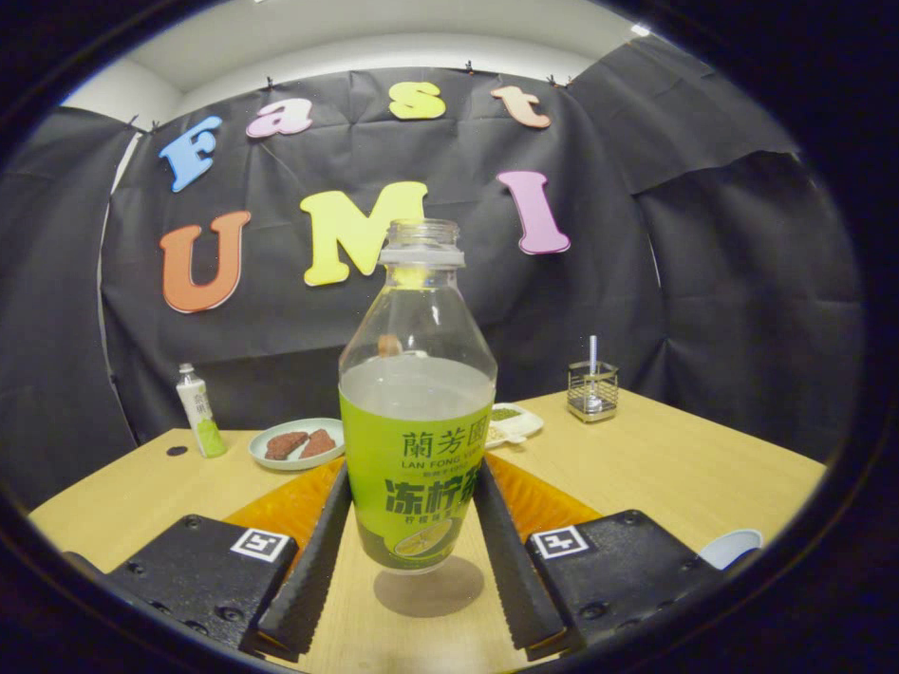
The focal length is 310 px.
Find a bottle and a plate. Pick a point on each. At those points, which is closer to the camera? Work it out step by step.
Bottle: at (416, 364), depth: about 10.6 cm
Plate: at (314, 423), depth: about 59.5 cm
Comparison: 10.6 < 59.5
Answer: bottle
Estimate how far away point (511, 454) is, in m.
0.422
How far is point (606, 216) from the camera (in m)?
0.694
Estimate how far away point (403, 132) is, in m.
0.696
